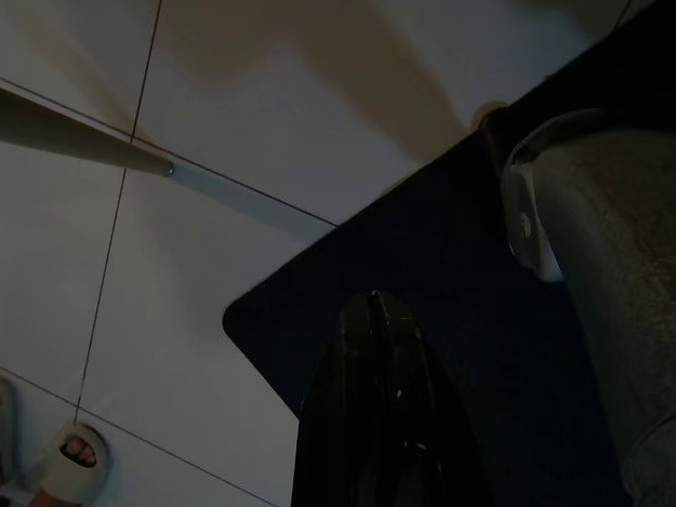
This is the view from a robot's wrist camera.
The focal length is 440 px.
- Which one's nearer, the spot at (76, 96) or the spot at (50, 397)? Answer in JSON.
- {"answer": "spot at (76, 96)"}
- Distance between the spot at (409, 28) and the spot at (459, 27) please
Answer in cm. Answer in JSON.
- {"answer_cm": 6.0}
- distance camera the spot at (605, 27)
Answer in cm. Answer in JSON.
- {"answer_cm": 50.3}
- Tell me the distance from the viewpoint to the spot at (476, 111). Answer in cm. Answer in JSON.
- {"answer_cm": 55.2}
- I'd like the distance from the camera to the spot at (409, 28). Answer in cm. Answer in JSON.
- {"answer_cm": 54.2}
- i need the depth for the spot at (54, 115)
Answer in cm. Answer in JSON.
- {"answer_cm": 38.2}
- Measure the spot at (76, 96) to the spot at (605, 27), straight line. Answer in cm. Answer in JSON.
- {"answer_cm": 70.9}
